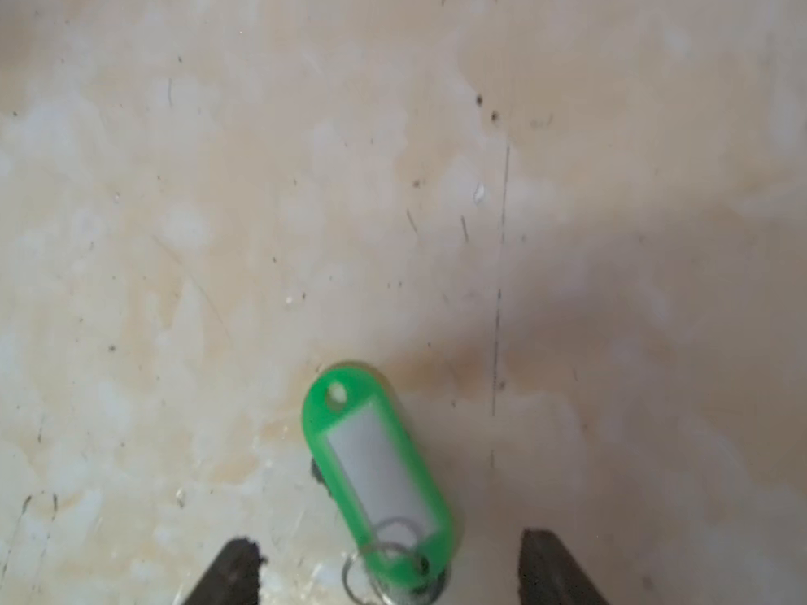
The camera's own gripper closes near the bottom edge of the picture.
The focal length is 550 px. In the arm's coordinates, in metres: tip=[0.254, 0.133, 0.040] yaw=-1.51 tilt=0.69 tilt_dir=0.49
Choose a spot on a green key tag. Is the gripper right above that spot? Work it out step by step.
Green key tag: pixel (380, 467)
Where the gripper would land: (434, 529)
Offset right in the picture ≈ -0.013 m
Offset up in the picture ≈ 0.013 m
Picture right, in the arm's axes = (cos(yaw), sin(yaw)) = (cos(-1.51), sin(-1.51)) = (0.061, -0.998)
Picture up, in the arm's axes = (-sin(yaw), cos(yaw)) = (0.998, 0.061)
Move = offset right · picture right + offset up · picture up = -0.013 · (0.061, -0.998) + 0.013 · (0.998, 0.061) = (0.012, 0.014) m
New position = tip + move = (0.254, 0.133) + (0.012, 0.014) = (0.266, 0.147) m
Distance to move = √(0.012² + 0.014²) = 0.018 m
Lined up (within 0.02 m)? 0.018 < 0.02, so yes
